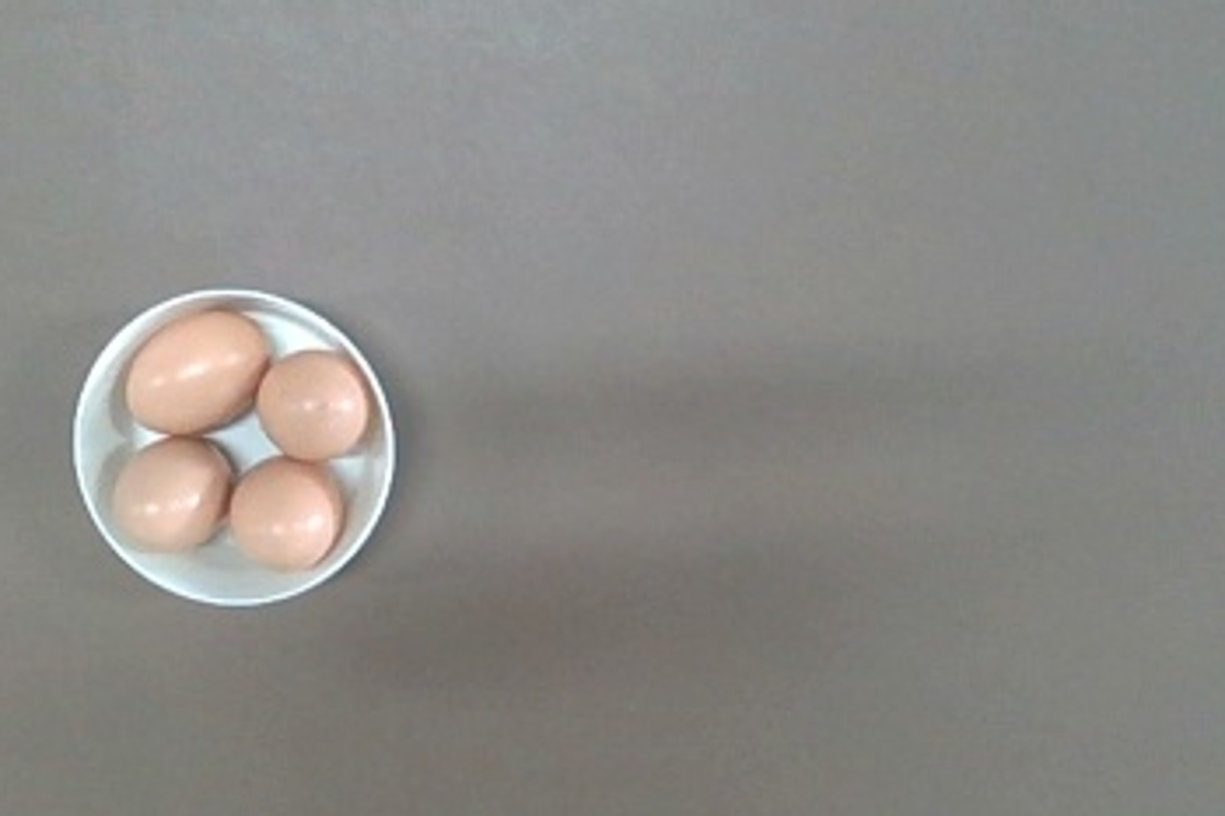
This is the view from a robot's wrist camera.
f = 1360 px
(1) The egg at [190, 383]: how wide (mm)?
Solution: About 57 mm.
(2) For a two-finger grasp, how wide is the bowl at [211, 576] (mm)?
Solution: Roughly 122 mm.
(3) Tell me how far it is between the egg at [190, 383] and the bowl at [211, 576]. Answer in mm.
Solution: Best guess: 74 mm.
